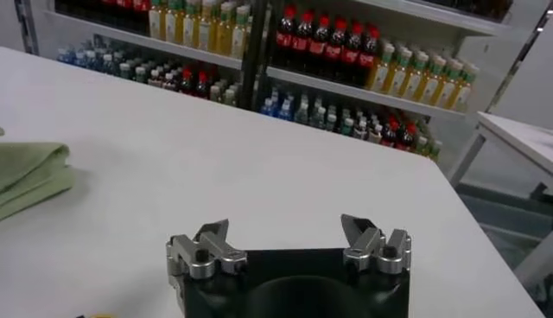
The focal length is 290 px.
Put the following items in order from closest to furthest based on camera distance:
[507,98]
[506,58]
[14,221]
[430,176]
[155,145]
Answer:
1. [14,221]
2. [155,145]
3. [430,176]
4. [506,58]
5. [507,98]

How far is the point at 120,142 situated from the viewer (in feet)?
1.335

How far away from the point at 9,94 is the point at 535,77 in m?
2.301

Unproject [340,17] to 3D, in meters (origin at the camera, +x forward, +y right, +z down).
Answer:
(1.244, 0.262, -0.631)

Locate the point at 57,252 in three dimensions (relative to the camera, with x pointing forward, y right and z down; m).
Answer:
(0.249, -0.195, 0.079)

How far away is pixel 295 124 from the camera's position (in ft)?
1.906

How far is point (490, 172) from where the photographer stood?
2.051 meters

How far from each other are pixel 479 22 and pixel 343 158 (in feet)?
3.359

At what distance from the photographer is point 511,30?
1068 millimetres

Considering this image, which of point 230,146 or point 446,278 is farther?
point 230,146

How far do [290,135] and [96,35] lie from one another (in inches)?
61.51

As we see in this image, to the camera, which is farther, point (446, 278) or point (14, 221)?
point (446, 278)

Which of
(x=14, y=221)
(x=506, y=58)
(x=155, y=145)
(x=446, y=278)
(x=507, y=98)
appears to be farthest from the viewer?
(x=507, y=98)

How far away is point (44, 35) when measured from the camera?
130.4 cm

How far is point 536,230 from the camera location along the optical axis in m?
1.992

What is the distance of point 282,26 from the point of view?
1.165 m

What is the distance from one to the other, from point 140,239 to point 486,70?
138.3 centimetres

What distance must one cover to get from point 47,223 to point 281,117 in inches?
43.56

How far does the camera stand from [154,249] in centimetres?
27.4

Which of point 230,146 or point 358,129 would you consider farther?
point 358,129

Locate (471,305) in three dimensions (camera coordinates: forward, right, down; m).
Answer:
(0.296, 0.200, 0.149)

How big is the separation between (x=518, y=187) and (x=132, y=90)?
257.0 cm

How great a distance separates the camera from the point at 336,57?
119.7cm
